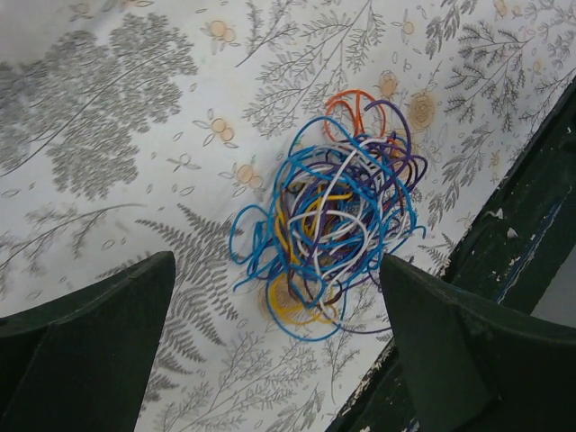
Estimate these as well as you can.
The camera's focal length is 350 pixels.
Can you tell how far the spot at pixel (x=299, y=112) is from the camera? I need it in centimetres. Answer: 25.3 cm
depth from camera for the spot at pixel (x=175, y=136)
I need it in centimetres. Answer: 22.7 cm
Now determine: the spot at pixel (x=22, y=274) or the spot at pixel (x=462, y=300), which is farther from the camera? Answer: The spot at pixel (x=22, y=274)
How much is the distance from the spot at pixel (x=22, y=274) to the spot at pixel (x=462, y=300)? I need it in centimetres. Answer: 23.3 cm
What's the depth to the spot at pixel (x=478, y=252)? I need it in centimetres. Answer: 34.2 cm
